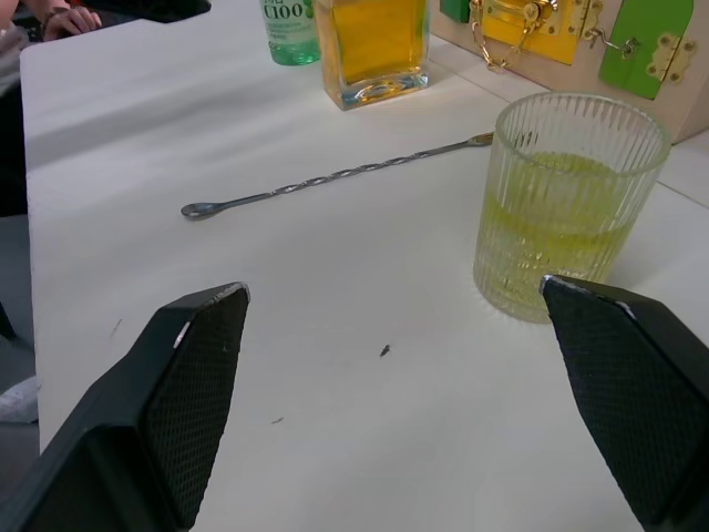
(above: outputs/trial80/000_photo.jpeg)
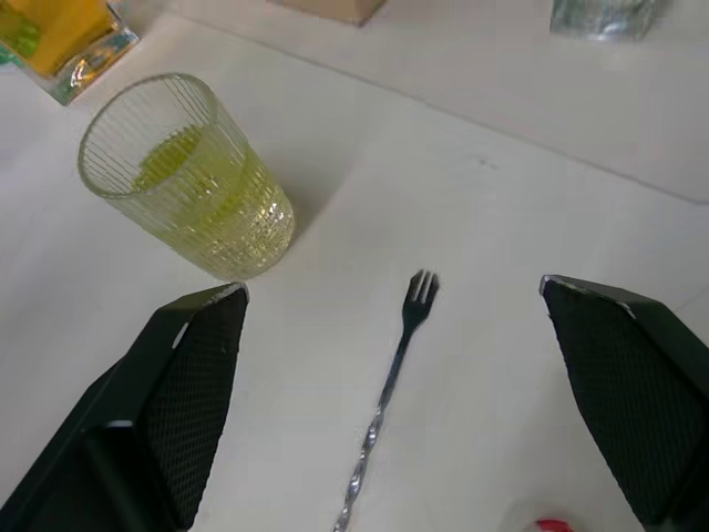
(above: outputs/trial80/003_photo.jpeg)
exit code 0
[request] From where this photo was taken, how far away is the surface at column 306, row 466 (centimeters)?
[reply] 21.2
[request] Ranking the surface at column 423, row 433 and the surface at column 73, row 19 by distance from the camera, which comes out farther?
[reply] surface at column 73, row 19
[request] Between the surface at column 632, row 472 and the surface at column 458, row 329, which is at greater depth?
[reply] surface at column 458, row 329
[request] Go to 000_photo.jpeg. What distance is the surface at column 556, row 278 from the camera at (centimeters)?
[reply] 9.6
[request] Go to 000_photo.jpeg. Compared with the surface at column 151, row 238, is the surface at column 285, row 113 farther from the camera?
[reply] yes
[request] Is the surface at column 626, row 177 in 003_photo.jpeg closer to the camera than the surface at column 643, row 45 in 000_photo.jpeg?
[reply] yes
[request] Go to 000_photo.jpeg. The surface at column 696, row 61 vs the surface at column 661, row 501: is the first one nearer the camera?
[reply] no
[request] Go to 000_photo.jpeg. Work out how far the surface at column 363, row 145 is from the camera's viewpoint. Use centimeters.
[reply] 35.9
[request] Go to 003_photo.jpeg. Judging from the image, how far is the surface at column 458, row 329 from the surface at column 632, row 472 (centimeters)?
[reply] 15.0
